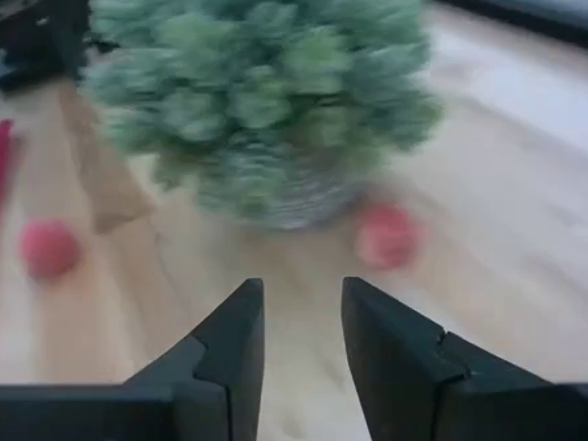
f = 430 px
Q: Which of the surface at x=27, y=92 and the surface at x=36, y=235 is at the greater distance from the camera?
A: surface at x=27, y=92
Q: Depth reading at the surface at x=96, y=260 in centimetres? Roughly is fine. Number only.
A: 24
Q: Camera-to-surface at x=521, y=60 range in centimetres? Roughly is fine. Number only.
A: 33
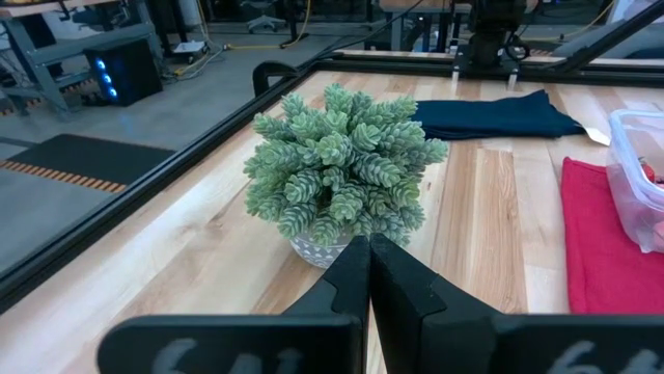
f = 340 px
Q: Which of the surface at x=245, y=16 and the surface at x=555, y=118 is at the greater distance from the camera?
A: surface at x=245, y=16
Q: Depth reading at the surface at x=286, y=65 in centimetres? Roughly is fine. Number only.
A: 67
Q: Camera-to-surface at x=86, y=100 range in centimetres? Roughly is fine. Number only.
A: 267
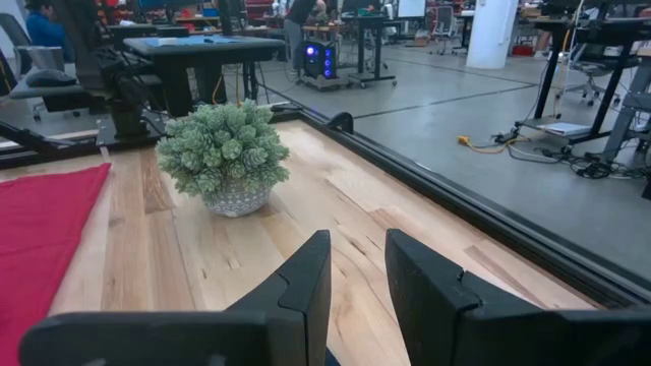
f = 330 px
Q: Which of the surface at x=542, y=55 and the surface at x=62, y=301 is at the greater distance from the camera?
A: surface at x=542, y=55
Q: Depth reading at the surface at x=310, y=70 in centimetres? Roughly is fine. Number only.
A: 442
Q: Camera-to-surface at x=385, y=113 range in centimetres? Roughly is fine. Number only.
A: 361
